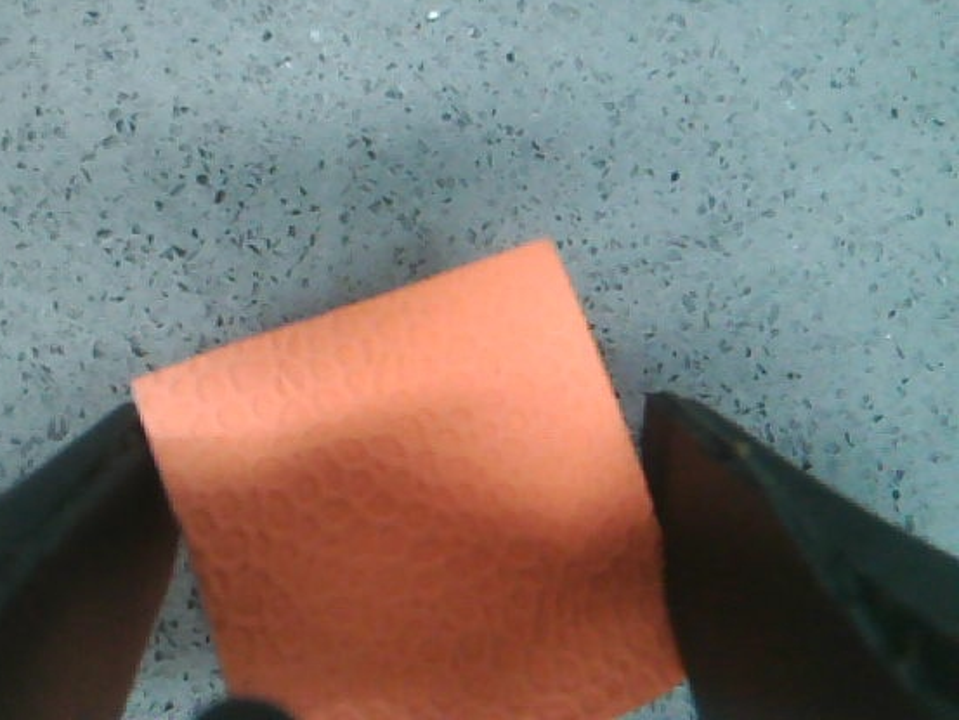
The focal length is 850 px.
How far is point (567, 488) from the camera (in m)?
0.108
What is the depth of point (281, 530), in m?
0.104
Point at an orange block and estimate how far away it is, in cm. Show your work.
Location: (401, 472)
Opposite edges: (205, 600), (635, 459)
Apparent size = sqrt((635 - 205)**2 + (600 - 459)**2) = 453 px
True size ~ 5.6 cm
Depth = focal length * true size / apparent size = 850 * 5.6 / 453 = 10.5 cm
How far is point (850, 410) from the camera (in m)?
0.183
